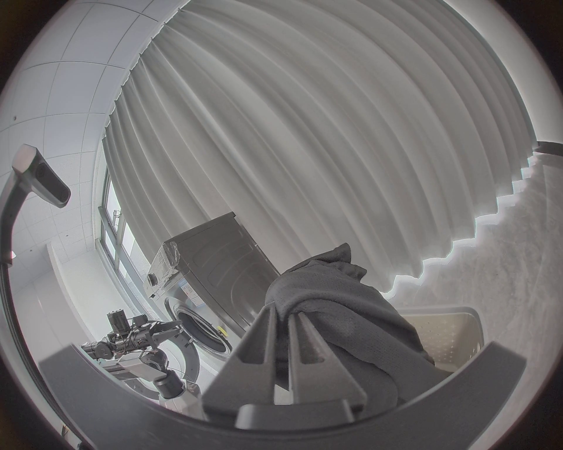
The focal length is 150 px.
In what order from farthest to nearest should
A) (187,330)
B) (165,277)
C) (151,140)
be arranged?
1. (151,140)
2. (187,330)
3. (165,277)

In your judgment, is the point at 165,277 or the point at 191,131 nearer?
the point at 165,277

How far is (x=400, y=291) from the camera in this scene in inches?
25.14

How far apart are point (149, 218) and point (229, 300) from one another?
1.100 m

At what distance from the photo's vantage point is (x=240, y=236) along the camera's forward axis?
0.710m

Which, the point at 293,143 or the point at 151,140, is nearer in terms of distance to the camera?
the point at 293,143

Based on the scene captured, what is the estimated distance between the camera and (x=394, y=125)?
0.459m

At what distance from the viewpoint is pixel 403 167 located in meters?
0.521

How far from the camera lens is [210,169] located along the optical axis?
736mm

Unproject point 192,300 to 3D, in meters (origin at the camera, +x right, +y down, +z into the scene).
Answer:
(-0.309, 0.263, 0.444)

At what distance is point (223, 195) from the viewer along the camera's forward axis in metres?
0.759

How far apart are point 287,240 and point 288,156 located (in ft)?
1.410

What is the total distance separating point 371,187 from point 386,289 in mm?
539

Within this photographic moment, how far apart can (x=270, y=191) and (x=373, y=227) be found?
507 millimetres

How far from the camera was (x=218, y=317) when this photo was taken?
0.426 metres

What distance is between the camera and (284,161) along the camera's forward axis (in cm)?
69.3

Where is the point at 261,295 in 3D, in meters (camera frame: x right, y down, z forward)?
(-0.087, 0.304, 0.612)

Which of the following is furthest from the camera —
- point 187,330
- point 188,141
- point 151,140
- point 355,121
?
point 151,140

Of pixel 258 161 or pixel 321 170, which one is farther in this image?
pixel 258 161

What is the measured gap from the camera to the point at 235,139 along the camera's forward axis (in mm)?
653

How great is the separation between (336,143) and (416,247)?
23.80 inches

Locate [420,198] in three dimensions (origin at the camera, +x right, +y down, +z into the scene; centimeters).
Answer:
(61.7, -11.7, 52.9)

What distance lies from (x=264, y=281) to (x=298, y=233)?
0.272 metres
